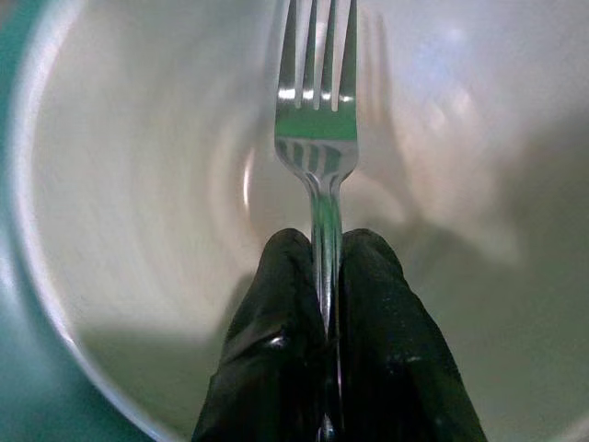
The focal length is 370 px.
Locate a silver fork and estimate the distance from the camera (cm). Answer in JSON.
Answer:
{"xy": [321, 138], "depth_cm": 12.4}

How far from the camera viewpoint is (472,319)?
115 mm

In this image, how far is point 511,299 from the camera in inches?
4.46

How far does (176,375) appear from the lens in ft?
0.301

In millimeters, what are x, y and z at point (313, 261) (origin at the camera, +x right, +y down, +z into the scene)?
(4, 10, 85)

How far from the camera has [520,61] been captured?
0.373 ft

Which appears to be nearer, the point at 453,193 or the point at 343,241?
the point at 343,241

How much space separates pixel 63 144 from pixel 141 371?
0.059 metres

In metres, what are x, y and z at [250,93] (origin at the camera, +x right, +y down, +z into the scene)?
(-0.015, -0.042, 0.126)

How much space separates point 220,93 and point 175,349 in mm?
80

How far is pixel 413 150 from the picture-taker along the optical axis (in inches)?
5.27

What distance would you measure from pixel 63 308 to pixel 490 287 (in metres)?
0.120

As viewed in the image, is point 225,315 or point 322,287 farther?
point 225,315

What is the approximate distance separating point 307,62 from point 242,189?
1.91 inches

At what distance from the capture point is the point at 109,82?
0.099 m

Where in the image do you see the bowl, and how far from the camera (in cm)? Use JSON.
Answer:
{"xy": [138, 203], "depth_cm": 11.0}

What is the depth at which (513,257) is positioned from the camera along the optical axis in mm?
119

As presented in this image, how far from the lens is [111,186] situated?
0.339 feet

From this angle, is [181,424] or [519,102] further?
[519,102]
